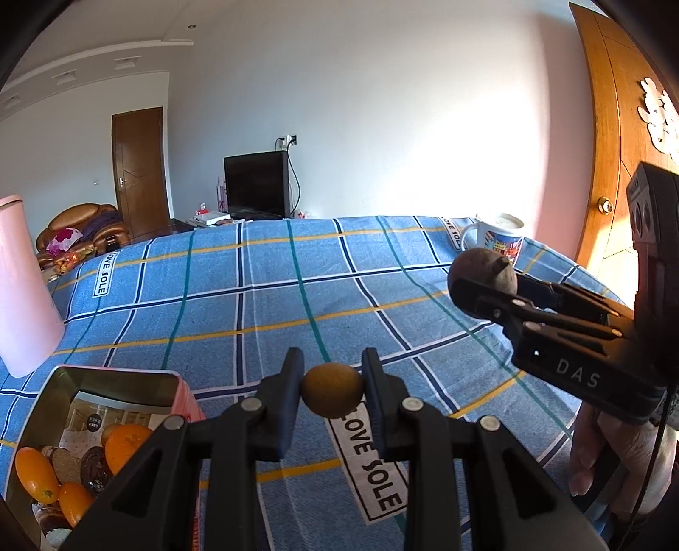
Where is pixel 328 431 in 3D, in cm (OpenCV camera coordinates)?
(-0.3, 9.8, 16.2)

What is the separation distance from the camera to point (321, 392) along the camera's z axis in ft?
0.325

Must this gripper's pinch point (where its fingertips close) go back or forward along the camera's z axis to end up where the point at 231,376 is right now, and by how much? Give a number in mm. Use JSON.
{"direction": "forward", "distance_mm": 69}

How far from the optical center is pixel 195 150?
2.464m

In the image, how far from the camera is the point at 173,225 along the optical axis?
3589mm

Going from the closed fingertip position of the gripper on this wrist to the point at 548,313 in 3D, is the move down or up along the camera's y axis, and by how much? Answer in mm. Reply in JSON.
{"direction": "up", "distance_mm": 24}

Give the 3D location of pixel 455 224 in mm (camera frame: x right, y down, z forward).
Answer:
(248, -131, 466)

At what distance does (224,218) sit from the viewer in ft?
6.310

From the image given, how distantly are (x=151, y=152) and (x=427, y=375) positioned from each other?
4.564 m

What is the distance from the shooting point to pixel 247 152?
6.044 feet

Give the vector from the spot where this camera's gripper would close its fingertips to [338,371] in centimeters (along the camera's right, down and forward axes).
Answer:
(0.3, -0.1, -2.6)

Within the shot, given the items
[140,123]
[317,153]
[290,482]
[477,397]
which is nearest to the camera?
[290,482]

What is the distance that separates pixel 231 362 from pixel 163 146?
176.76 inches

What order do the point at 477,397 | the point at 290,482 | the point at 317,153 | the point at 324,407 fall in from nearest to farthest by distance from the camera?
the point at 324,407 < the point at 290,482 < the point at 477,397 < the point at 317,153

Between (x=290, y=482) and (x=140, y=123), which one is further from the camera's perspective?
(x=140, y=123)

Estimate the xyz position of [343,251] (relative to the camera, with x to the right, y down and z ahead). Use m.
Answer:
(0.017, -0.058, 0.385)

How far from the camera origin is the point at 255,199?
171.4cm

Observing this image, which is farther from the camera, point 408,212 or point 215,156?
point 215,156

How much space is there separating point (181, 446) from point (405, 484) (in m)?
0.136

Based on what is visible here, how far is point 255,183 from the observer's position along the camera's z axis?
1.642 metres

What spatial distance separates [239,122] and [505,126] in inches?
78.00

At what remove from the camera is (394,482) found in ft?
0.411

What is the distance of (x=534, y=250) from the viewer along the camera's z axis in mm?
385

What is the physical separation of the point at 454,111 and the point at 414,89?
0.745 feet

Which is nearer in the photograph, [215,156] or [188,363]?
[188,363]

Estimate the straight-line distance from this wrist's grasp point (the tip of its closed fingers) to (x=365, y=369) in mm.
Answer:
27

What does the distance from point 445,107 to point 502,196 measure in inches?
18.66
